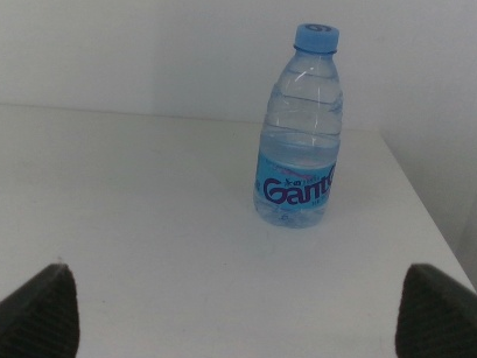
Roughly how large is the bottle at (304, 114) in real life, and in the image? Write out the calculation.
True size ≈ 16.4 cm
Edges: (283, 226), (322, 24)
Size in pixels = √((322 − 283)² + (226 − 24)²) = 206 px
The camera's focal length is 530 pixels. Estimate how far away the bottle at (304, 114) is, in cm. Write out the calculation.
Depth = focal length × true size / size in pixels = 530 × 16.4 / 206 = 42.2 cm
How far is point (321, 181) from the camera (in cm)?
42.4
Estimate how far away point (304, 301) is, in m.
0.366
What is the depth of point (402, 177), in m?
0.547
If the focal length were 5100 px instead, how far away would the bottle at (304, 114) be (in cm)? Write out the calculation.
Depth = focal length × true size / size in pixels = 5100 × 16.4 / 206 = 406.0 cm
